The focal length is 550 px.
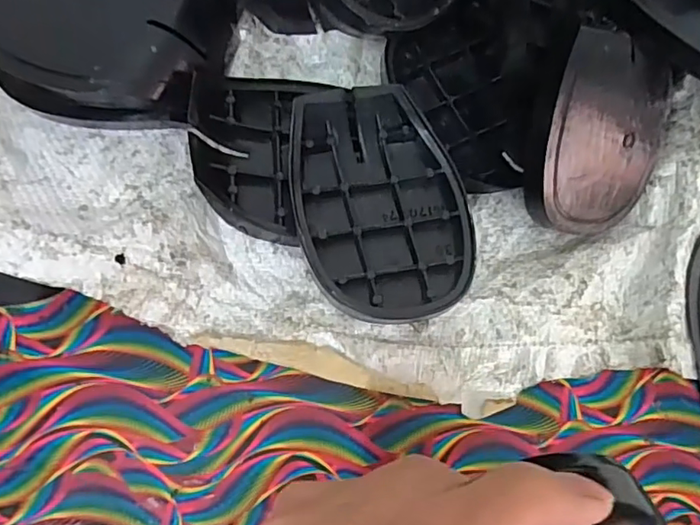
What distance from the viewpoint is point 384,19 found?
28.1cm

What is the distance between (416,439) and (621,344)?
130 millimetres

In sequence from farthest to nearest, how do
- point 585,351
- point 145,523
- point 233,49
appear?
point 233,49, point 585,351, point 145,523

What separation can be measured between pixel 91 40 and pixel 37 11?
0.108 ft

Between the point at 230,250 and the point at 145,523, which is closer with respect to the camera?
the point at 145,523

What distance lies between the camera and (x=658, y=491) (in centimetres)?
28.2

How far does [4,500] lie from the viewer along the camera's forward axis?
0.266 m

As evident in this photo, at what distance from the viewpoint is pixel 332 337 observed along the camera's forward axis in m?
0.288

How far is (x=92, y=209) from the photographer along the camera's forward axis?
0.303 m

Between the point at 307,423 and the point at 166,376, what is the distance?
7.7 centimetres

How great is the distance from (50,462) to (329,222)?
0.184 metres

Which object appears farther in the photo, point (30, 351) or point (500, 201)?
point (500, 201)

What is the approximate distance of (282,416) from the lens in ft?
0.932

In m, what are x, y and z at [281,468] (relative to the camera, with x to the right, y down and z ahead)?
(-0.035, 0.105, 0.276)

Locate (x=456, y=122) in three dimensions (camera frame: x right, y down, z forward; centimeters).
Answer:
(6.4, -8.4, 33.0)

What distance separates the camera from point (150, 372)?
0.288m

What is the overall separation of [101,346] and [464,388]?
19.4 cm

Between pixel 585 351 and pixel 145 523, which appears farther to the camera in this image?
pixel 585 351

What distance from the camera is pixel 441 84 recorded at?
33.4cm

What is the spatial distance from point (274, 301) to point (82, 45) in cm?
16.9

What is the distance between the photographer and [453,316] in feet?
0.974

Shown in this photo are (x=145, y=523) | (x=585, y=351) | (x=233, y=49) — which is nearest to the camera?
(x=145, y=523)

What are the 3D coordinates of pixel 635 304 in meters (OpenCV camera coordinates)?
(0.164, 0.024, 0.307)
